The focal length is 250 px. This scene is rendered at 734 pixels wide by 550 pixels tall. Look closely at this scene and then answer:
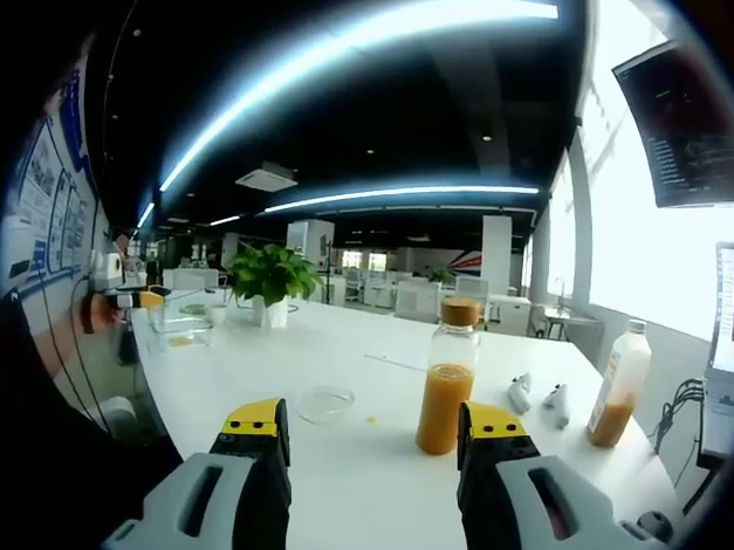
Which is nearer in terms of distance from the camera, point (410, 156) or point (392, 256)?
point (410, 156)

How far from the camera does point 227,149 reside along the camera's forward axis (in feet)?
10.092

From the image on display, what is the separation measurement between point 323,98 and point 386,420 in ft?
9.450

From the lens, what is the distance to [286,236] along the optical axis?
18.237ft

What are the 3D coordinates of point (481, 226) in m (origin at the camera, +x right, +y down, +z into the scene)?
(2.507, -1.090, 4.965)

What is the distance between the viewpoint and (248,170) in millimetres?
3842

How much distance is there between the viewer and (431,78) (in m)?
1.742

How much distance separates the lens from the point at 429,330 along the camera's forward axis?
1046 mm

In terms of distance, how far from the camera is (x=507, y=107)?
6.139 feet

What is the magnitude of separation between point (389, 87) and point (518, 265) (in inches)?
188.68

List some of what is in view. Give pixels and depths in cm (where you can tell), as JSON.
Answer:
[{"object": "potted plant", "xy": [273, 288], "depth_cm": 82.7}, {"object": "clear Petri dish", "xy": [326, 403]}, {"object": "glass bottle", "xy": [446, 393]}, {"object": "clear container", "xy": [179, 332]}, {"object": "white table", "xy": [343, 346], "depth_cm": 77.2}]

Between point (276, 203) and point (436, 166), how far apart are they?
357.5 centimetres

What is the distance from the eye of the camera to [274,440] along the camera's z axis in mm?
67

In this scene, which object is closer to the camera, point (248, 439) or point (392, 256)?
point (248, 439)

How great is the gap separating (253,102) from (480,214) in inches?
187.73

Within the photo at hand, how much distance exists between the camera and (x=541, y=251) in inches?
156.28

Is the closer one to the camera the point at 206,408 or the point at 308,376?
the point at 206,408

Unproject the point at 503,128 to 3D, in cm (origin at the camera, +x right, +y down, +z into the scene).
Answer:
(153.3, -171.0, 214.8)
